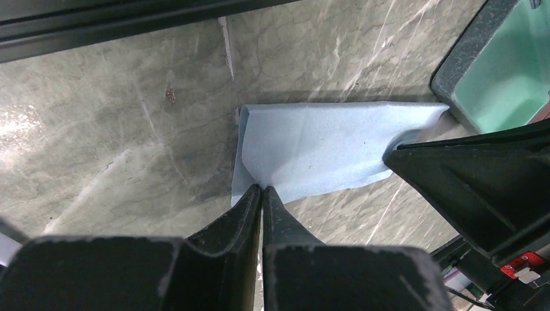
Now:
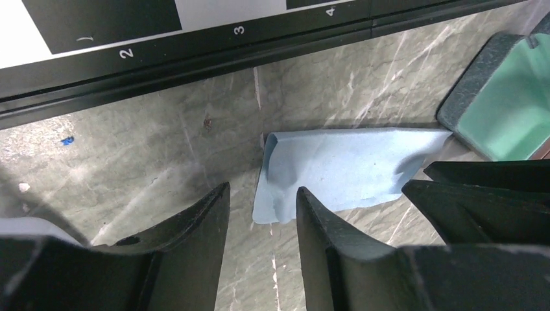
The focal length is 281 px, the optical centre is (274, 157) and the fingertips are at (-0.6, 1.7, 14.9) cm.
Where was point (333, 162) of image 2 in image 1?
[318, 141]
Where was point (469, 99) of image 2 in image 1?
[467, 63]
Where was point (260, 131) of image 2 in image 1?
[234, 106]
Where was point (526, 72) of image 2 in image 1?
[525, 36]
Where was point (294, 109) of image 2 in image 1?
[274, 80]
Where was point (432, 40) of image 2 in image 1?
[425, 2]
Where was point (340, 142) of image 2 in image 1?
[326, 118]
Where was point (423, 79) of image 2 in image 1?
[415, 47]
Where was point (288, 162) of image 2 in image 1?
[267, 142]
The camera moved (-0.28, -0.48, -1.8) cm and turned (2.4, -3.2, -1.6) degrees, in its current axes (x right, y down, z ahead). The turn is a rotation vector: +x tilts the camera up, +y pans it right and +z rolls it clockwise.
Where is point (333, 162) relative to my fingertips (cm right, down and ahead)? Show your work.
Same point in image 1: (318, 141)
Lens distortion: small
With the camera's turn undone = (318, 141) rotated by (-2.4, 3.2, 1.6) degrees = (334, 154)
Shift in y = 154 − 162 = -8 px, too small to triangulate
Estimated depth ≈ 17.4 cm
Right of the camera = (x − centre x) × depth ÷ focal length = (333 − 274) × 17.4 ÷ 281 = 3.7 cm
Down from the camera = (y − centre y) × depth ÷ focal length = (162 − 157) × 17.4 ÷ 281 = 0.3 cm
From the fingertips = (right, down, depth) − fingertips = (3.7, 0.3, 17.4) − (-0.6, 1.7, 14.9) = (4.3, -1.4, 2.5) cm
Between the fingers? no
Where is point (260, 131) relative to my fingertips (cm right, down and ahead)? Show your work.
Same point in image 1: (234, 106)
Lens distortion: small, but there's too little parallax to triangulate reliably
Estimated depth ≈ 14.3 cm
Right of the camera = (x − centre x) × depth ÷ focal length = (260 − 274) × 14.3 ÷ 281 = -0.7 cm
Down from the camera = (y − centre y) × depth ÷ focal length = (131 − 157) × 14.3 ÷ 281 = -1.3 cm
From the fingertips = (right, down, depth) − fingertips = (-0.7, -1.3, 14.3) − (-0.6, 1.7, 14.9) = (-0.1, -3.0, -0.6) cm
Between the fingers? no
